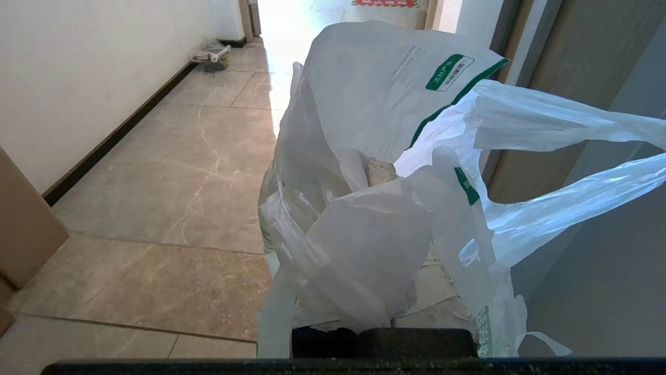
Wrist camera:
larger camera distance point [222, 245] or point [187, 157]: Point [187, 157]
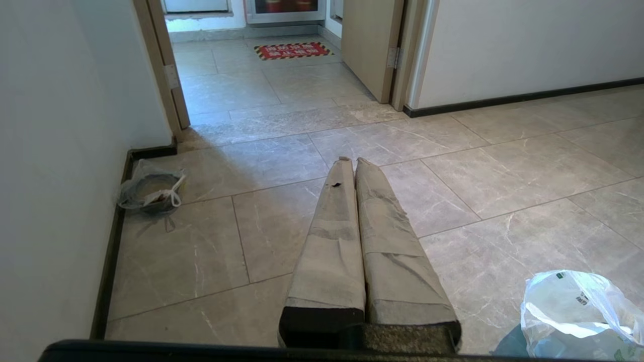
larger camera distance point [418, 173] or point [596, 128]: Point [596, 128]
